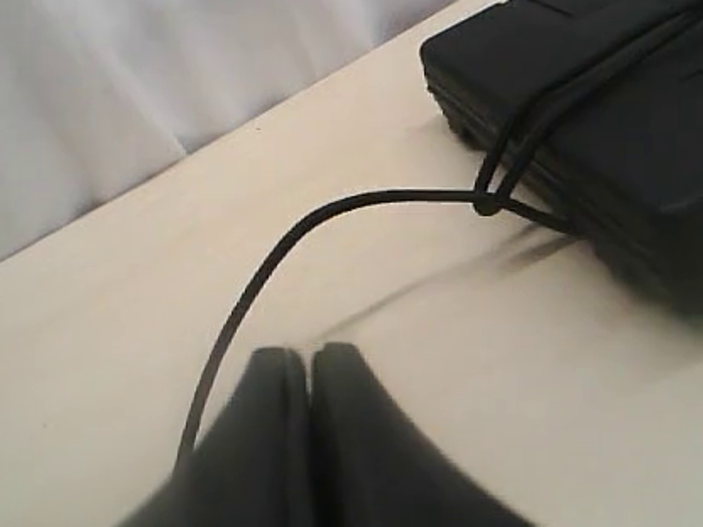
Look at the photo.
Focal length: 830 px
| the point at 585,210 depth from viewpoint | 37.5 centimetres |
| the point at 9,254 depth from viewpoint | 65.9 centimetres |
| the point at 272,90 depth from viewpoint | 68.5 centimetres |
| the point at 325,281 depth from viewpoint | 47.2 centimetres |
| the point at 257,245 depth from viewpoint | 52.7 centimetres |
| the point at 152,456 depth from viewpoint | 41.4 centimetres |
